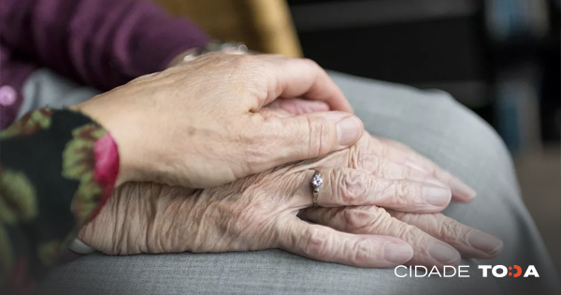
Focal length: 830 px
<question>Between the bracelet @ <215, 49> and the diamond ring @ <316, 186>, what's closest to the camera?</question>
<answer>The diamond ring</answer>
